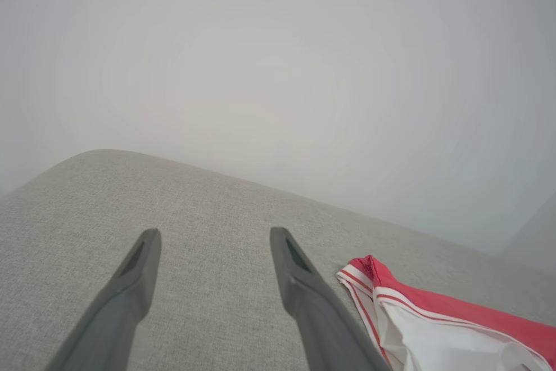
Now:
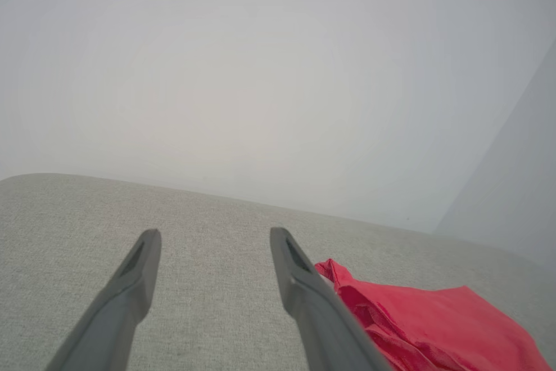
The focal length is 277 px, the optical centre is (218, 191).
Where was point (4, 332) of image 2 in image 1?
[103, 284]
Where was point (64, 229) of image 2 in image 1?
[147, 202]
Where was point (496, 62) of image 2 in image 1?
out of view
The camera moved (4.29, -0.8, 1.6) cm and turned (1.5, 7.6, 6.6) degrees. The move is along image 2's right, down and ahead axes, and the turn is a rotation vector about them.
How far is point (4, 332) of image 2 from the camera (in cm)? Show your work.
Same point in image 1: (103, 284)
Lens distortion: too large to triangulate
Depth by eye ≈ 19.7 cm
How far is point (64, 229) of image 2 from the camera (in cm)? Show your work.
Same point in image 1: (147, 202)
Lens distortion: small
With the camera's turn undone = (147, 202) rotated by (-1.5, -7.6, -6.6) degrees = (108, 221)
Parallax in x = 108 - 64 = 44 px
Pixels from centre = 108 - 218 = -110 px
Depth = (focal length · move right - pixels from centre · move ahead) / parallax = (277 · 4.29 - (-110) · 1.6) / 44 = (1188.33 - (-176)) / 44 = 1364.33 / 44 = 31.0 cm
